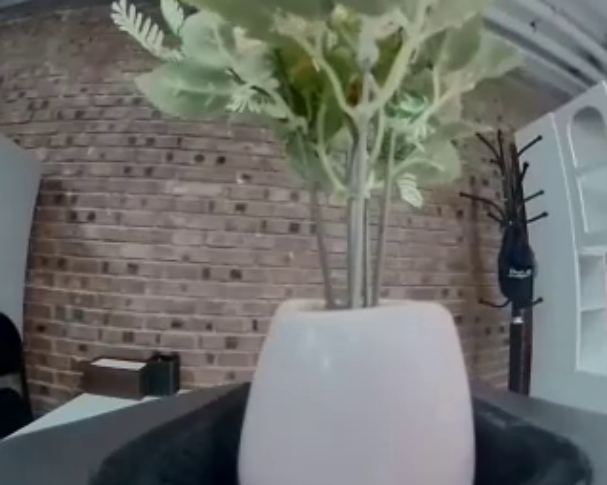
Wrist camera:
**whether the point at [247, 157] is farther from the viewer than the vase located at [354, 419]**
Yes.

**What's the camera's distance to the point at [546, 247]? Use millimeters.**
About 1028 millimeters.

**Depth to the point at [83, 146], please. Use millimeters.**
About 978 millimeters.

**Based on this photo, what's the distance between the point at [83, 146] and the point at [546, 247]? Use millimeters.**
About 1992 millimeters.

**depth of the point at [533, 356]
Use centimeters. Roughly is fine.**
About 104 centimeters.

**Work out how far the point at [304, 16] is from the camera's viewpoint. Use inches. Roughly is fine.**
About 3 inches.

